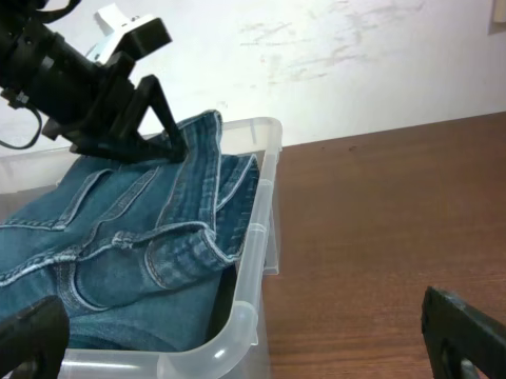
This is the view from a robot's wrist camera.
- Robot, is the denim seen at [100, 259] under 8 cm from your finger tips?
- No
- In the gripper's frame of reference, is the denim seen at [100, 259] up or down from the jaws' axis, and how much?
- 6.3 cm down
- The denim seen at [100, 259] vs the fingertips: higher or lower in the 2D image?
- Higher
